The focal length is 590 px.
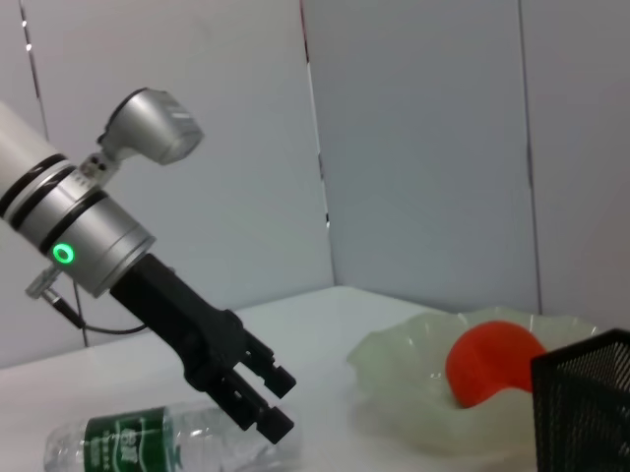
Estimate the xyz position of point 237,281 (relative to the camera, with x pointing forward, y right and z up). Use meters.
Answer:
(0.946, -0.133, -0.071)

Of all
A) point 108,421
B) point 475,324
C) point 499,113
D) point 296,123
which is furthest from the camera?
point 296,123

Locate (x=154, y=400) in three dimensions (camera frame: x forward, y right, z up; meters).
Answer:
(0.611, -0.171, -0.167)

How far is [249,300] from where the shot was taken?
95.8 centimetres

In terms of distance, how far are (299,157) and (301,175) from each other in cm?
2.9

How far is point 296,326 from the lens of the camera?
80.9 centimetres

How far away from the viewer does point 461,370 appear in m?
0.50

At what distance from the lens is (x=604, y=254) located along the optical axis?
1.999ft

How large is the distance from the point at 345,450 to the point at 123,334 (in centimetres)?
50.3

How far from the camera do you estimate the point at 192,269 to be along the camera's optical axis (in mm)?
907

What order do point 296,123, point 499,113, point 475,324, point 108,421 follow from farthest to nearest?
point 296,123 > point 499,113 > point 475,324 > point 108,421

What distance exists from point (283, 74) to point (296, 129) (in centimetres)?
8.8

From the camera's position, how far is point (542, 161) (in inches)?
25.58

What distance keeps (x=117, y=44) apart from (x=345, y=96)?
1.084ft

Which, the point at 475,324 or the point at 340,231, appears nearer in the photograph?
the point at 475,324

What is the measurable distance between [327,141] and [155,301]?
0.63m

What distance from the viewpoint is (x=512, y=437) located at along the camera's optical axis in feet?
1.41

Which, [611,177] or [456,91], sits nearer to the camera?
[611,177]

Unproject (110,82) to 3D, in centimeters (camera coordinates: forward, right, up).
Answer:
(81.9, -28.7, 21.2)

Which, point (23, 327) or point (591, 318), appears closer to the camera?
point (591, 318)

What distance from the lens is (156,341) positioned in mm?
816

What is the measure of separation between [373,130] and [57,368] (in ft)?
1.74

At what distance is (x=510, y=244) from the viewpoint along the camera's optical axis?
2.323 ft
